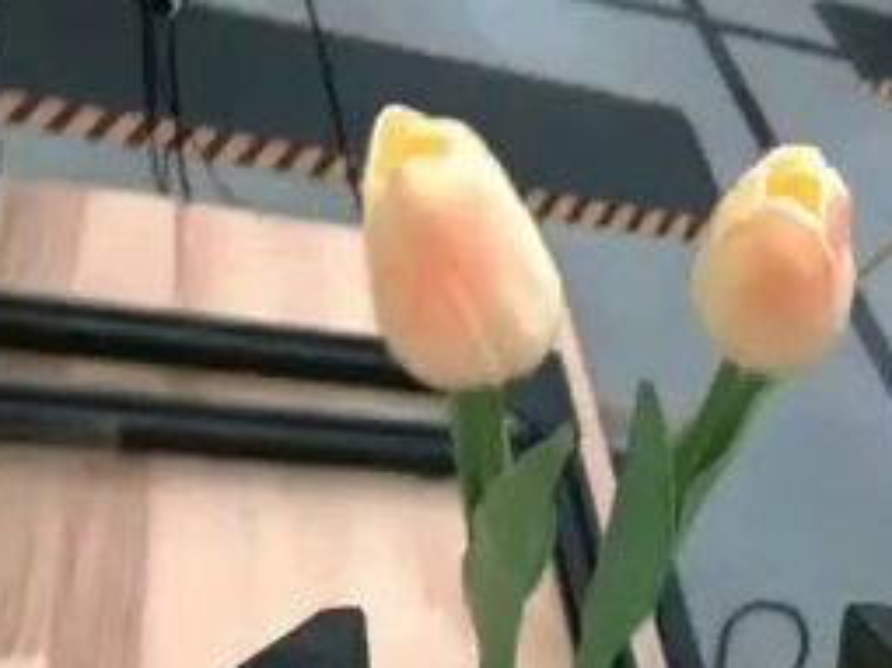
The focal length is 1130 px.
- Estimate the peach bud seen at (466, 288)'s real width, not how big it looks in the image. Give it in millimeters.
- Approximately 27 millimeters.
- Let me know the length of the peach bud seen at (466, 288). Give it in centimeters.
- Roughly 4.4 centimeters.
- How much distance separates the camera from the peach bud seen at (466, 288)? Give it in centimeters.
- About 18.0 centimeters from the camera.
